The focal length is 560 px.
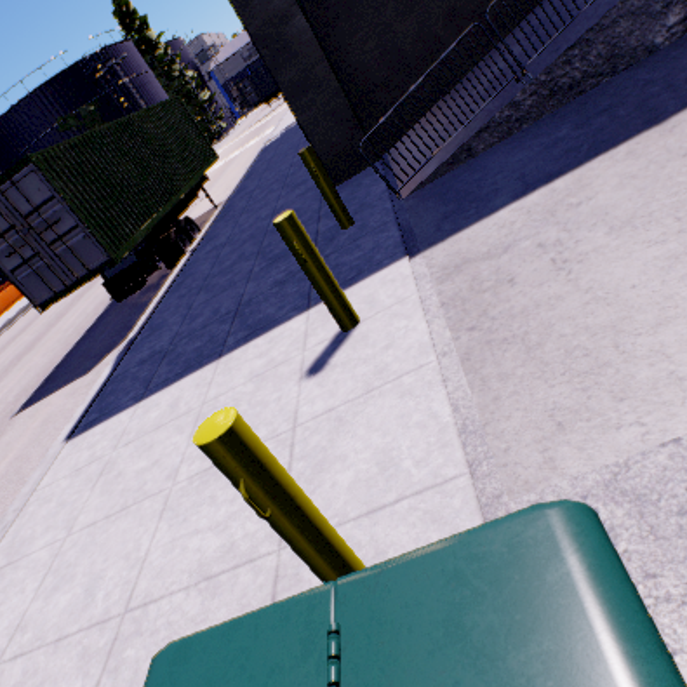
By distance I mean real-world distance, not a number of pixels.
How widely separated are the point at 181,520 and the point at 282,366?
1876 mm

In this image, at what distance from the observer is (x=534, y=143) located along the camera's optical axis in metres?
6.94

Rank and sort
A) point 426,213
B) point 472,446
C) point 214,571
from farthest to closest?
1. point 426,213
2. point 214,571
3. point 472,446

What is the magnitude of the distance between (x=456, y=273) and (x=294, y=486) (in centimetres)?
331

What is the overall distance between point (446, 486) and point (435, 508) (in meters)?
0.16

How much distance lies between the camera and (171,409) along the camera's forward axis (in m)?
6.15

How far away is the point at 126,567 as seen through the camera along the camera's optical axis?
400 centimetres

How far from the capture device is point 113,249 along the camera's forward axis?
11.9m

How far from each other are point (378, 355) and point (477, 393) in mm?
1209

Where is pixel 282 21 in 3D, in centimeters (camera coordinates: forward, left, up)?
(976, 100, 518)

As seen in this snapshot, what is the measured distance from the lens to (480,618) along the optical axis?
110 centimetres

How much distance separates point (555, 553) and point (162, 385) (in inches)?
255

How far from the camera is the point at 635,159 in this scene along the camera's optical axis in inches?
203

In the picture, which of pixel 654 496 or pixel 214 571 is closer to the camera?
pixel 654 496

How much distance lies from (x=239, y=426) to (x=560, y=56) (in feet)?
23.2

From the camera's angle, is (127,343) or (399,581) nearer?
(399,581)

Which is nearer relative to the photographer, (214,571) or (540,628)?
(540,628)

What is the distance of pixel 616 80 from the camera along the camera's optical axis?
7.19 m

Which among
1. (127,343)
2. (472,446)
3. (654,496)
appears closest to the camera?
(654,496)

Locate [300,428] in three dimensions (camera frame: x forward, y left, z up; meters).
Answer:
(4.32, 0.34, -0.69)

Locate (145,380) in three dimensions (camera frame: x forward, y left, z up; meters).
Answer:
(7.59, 2.72, -0.54)

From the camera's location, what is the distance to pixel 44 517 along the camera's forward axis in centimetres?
560

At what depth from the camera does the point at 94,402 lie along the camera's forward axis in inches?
316
